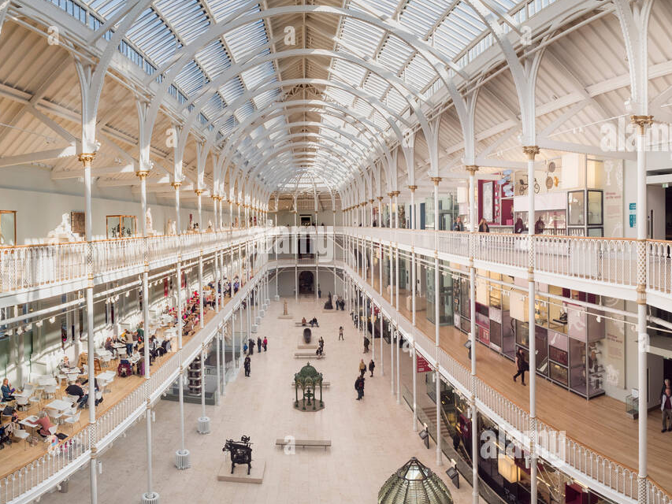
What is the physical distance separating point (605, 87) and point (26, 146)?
2017 cm

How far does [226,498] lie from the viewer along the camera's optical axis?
1646 cm

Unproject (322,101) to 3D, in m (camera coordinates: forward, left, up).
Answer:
(29.68, 0.89, 8.60)

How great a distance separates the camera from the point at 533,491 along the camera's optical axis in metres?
13.3

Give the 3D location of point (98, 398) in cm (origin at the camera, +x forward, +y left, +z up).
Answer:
(1541, 765, -471)

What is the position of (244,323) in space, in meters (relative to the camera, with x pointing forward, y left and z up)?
(45.17, 8.42, -6.53)

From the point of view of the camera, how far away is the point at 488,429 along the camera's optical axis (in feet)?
66.0

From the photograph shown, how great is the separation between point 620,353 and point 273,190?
64.4 metres

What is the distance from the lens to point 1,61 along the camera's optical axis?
13889 millimetres

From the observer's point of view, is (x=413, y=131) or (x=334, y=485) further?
(x=413, y=131)

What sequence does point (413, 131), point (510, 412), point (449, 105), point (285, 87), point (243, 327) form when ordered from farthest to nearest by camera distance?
1. point (243, 327)
2. point (285, 87)
3. point (413, 131)
4. point (449, 105)
5. point (510, 412)

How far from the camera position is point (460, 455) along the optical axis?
20656mm

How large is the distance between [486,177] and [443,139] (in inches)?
125

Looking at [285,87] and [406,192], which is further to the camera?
[406,192]

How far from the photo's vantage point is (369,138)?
39934 mm

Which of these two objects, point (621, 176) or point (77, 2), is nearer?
point (77, 2)

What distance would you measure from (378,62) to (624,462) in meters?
21.5

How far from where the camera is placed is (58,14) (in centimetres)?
1238

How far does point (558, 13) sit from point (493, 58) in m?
3.54

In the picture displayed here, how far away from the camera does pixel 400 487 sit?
36.2 feet

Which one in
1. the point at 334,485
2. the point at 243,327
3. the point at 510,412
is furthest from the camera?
the point at 243,327

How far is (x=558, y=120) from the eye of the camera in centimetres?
1520

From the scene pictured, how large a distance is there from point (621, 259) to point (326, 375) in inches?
894
